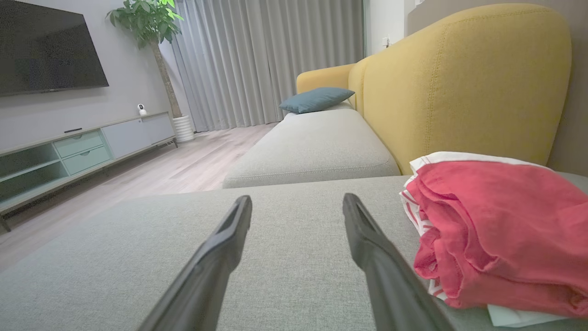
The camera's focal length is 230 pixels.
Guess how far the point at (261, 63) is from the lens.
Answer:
348.1 centimetres
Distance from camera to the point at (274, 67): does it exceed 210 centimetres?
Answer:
yes
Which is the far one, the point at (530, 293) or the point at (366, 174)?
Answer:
the point at (366, 174)
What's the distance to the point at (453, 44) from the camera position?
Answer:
45.3 centimetres
